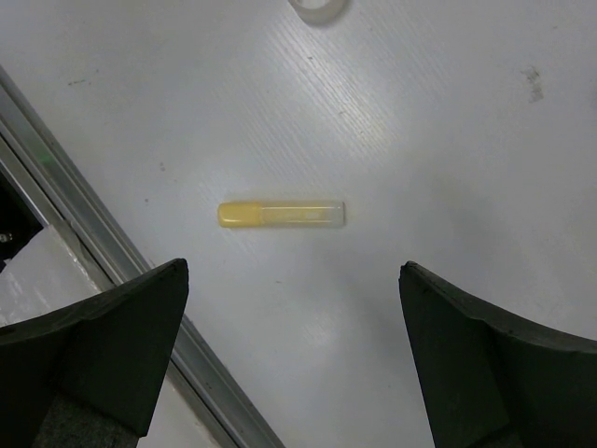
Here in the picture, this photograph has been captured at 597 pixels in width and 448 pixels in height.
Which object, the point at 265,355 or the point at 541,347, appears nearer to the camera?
the point at 541,347

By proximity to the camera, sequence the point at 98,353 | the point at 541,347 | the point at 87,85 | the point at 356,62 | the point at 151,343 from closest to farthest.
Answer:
1. the point at 541,347
2. the point at 98,353
3. the point at 151,343
4. the point at 356,62
5. the point at 87,85

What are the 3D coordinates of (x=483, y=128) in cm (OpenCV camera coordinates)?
(14.4, -7.6, 29.7)

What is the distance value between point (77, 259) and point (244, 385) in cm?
23.3

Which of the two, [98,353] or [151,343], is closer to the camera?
[98,353]

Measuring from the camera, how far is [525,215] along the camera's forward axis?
299 millimetres

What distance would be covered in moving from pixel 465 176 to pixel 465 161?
1.3 cm

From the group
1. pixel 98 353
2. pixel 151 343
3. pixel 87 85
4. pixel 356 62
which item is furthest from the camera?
pixel 87 85

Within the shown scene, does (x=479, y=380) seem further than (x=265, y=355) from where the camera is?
No

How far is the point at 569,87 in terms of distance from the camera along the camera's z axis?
27.9 cm

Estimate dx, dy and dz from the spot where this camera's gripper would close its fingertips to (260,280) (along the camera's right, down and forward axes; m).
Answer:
(-0.040, 0.039, 0.214)

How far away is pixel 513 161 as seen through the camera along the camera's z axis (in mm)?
295

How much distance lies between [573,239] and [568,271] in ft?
0.088

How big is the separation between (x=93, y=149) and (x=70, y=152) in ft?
0.104

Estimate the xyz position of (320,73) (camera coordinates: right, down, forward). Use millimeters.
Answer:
(12, -129, 319)

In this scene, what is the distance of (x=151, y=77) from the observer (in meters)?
0.356

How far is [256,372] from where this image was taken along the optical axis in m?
0.381

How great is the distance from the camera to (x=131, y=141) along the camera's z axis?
14.64 inches

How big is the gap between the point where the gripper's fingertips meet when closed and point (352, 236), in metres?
0.192

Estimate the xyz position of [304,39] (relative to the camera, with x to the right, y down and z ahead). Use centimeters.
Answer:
(-0.2, -15.8, 31.7)

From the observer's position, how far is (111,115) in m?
0.372

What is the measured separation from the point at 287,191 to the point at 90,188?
0.222 meters

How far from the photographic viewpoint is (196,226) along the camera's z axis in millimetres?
370

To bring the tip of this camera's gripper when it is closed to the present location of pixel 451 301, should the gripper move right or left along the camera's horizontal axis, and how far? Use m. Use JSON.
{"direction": "right", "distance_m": 0.045}

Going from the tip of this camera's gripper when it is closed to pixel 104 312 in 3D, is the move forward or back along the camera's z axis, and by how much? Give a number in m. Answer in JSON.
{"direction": "back", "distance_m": 0.059}

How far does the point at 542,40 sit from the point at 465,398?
30.0 centimetres

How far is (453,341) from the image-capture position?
0.307 ft
